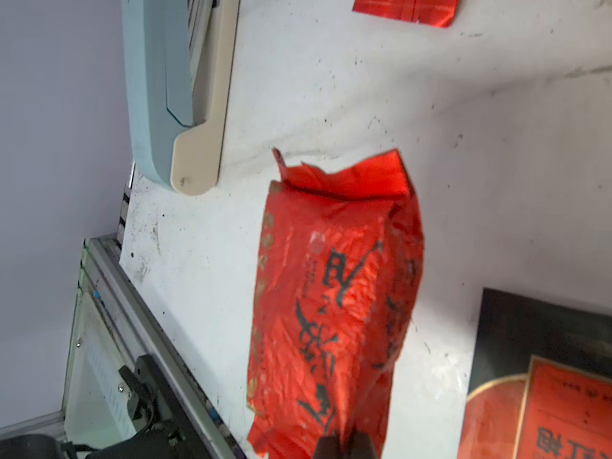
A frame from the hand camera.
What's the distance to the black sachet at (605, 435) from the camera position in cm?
10.3 cm
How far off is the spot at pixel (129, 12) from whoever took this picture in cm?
23.9 cm
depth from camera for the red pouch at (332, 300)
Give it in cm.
8.4 cm
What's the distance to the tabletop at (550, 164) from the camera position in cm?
12.2 cm
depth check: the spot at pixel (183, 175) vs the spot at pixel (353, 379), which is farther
the spot at pixel (183, 175)
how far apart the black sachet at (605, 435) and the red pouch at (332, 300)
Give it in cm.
10.5 cm
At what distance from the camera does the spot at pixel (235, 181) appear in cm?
26.3 cm
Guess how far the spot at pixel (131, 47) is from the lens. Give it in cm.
24.5 cm
